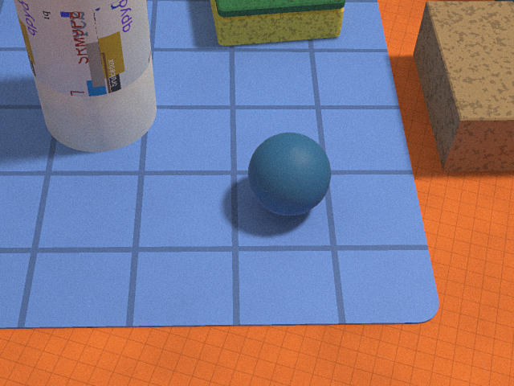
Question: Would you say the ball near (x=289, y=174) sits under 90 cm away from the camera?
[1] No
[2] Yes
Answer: 2

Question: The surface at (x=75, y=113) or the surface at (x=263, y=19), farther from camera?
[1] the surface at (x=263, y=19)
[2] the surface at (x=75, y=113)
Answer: 1

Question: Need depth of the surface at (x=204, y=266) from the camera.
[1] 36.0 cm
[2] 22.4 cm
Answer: 1

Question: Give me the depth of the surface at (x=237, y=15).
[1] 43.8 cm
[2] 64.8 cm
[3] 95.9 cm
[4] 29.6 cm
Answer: 1

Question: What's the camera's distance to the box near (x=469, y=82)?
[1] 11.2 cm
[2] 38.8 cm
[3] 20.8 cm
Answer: 2

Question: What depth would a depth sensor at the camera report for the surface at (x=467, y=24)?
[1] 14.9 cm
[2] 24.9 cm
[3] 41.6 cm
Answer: 3

